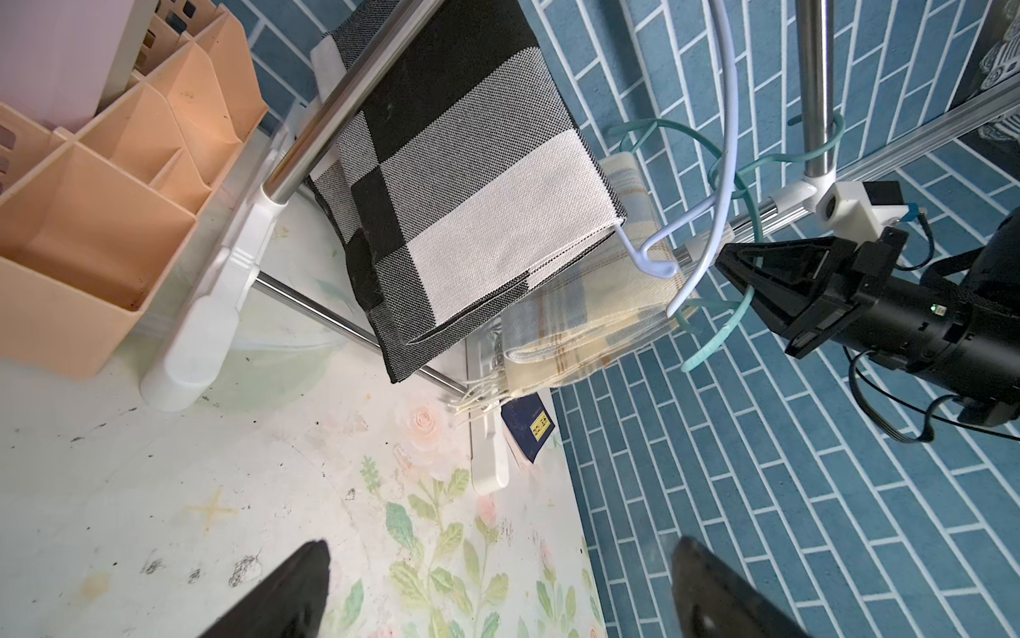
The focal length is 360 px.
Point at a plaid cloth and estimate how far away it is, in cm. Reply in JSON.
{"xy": [465, 195], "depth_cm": 28.6}
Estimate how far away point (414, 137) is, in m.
0.297
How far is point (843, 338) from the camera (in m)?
0.279
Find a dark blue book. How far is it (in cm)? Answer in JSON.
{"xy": [526, 417], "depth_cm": 69.9}
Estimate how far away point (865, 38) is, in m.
0.490
